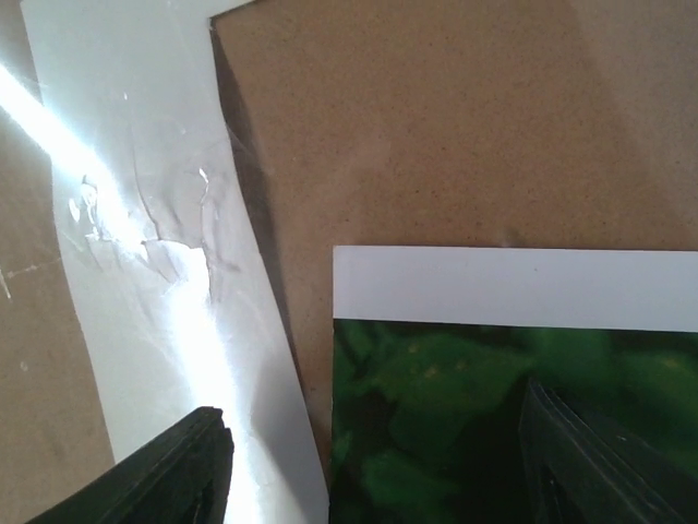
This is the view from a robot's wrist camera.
Operator: Depth of the spot at pixel column 303, row 486 from the viewer? No need to be exact. Don't use digits.
Robot: Ten centimetres.
Operator: is the spot at pixel column 461, row 162 closer than 16 centimetres to the camera
(yes/no)
Robot: Yes.
Operator: Does the camera see the spot at pixel column 171, row 194 at a greater distance than the spot at pixel column 637, row 194? (yes/no)
Robot: Yes.
